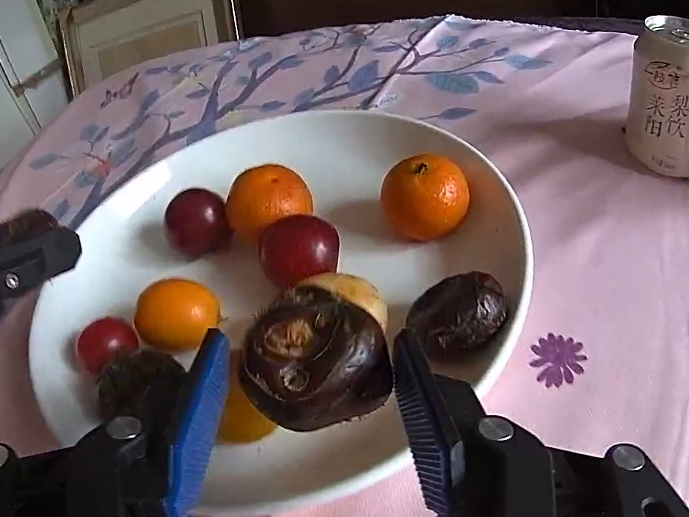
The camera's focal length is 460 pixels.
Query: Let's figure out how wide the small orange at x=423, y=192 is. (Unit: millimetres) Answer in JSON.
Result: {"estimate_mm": 43}
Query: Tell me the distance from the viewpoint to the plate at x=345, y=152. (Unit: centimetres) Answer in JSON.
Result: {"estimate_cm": 29.5}
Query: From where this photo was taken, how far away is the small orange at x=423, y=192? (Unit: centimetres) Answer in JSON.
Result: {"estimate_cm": 21.4}
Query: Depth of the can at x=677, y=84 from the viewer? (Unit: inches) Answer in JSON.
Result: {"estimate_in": 7.4}
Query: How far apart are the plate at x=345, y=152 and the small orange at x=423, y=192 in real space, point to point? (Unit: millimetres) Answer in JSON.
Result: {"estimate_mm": 93}
